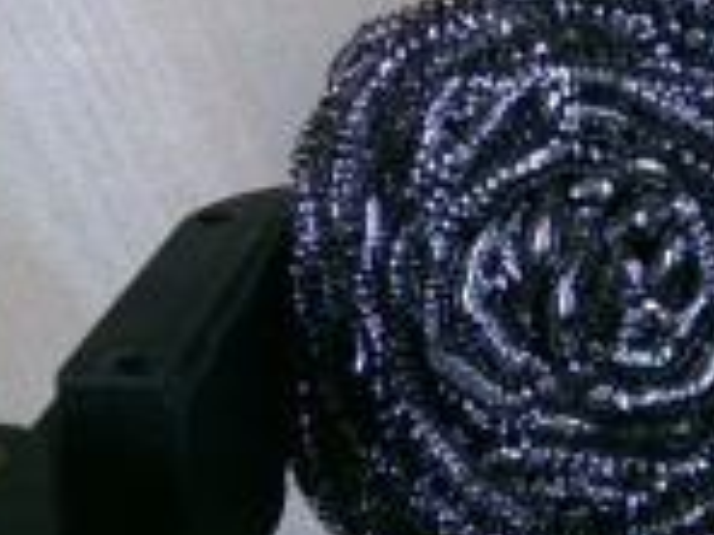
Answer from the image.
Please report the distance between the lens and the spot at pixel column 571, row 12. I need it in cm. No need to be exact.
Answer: 7 centimeters
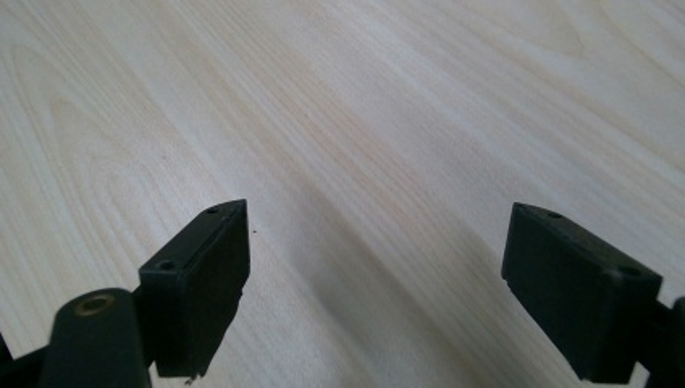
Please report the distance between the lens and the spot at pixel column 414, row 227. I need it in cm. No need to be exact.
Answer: 12 centimeters
